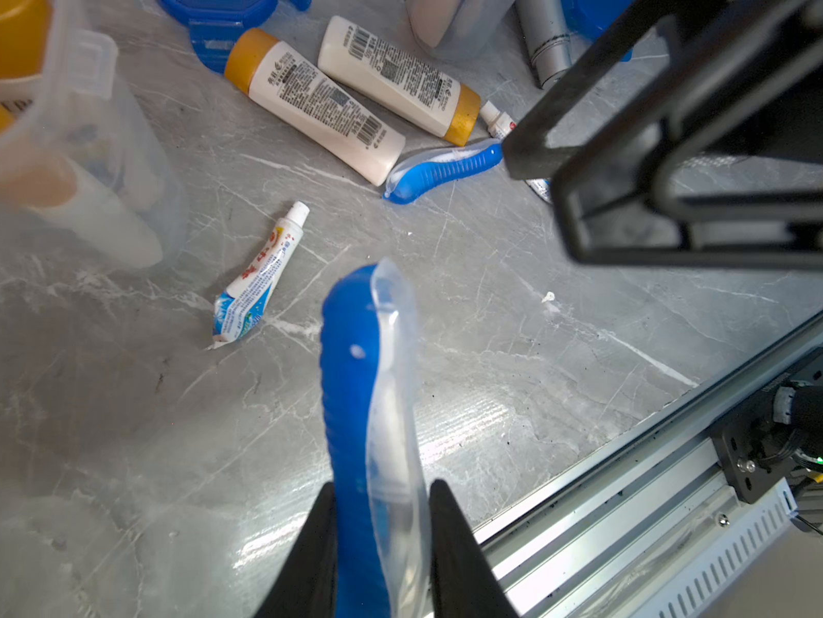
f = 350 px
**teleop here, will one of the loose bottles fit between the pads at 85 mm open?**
yep

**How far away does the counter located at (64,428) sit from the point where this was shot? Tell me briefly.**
186 mm, roughly.

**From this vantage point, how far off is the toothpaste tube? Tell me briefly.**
It's roughly 206 mm from the lens.

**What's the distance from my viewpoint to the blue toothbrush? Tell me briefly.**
64 mm.

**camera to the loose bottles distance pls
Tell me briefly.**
It's roughly 221 mm from the lens.

